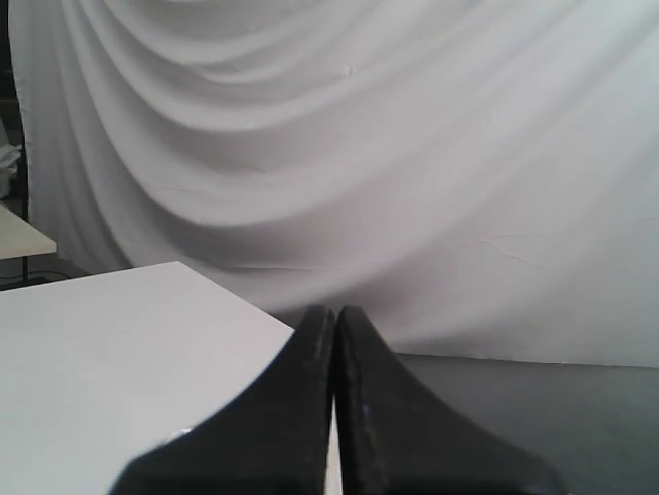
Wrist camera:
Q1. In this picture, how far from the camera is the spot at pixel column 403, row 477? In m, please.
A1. ~0.052 metres

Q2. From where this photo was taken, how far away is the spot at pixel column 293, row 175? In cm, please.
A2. ~109.7 centimetres

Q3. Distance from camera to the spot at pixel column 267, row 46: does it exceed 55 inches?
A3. nope

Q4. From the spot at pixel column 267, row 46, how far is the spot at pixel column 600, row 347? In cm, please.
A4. ~83.3 centimetres

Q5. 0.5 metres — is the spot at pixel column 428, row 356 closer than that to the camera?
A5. nope

